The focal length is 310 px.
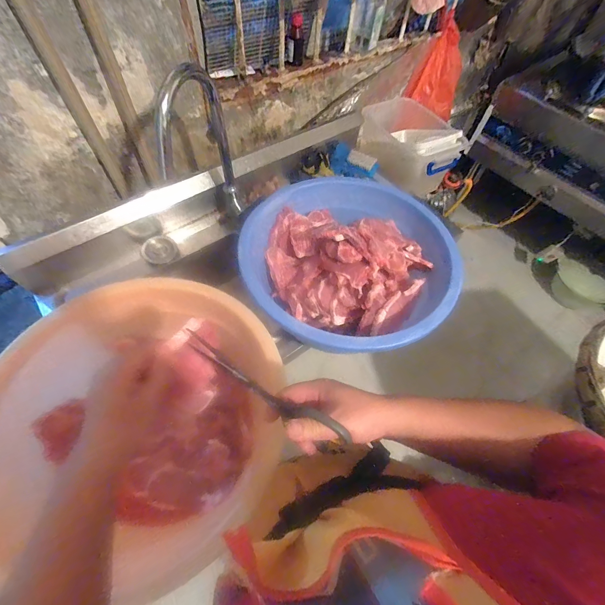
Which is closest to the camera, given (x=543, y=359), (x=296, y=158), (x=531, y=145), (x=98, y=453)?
(x=98, y=453)

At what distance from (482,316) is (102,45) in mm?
1955

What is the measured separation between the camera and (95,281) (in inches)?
28.81

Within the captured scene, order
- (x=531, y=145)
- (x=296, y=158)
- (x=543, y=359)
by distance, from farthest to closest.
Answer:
1. (x=543, y=359)
2. (x=531, y=145)
3. (x=296, y=158)

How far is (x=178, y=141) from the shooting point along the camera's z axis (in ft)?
2.547

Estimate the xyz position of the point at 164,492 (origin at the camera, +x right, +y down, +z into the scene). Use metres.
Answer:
(-0.216, 0.297, 0.480)

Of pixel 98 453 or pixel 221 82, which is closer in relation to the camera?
pixel 98 453

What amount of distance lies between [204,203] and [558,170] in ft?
5.115

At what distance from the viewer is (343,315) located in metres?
0.628

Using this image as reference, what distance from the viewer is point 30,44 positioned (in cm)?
50.5

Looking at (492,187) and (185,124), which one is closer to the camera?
(185,124)

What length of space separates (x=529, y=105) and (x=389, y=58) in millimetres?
812

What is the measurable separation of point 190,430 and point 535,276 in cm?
201.9

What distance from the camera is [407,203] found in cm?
66.2

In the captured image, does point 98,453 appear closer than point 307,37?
Yes

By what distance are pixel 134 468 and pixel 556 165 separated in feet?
6.216

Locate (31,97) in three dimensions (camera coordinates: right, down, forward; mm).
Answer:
(-489, -370, 555)

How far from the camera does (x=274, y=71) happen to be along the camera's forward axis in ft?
2.627

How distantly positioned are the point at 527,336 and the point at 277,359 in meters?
1.774

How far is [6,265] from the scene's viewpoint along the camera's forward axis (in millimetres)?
600

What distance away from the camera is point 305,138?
879 mm

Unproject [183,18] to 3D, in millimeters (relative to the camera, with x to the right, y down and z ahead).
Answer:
(-236, -563, 609)

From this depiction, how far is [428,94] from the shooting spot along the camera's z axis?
113.3 centimetres
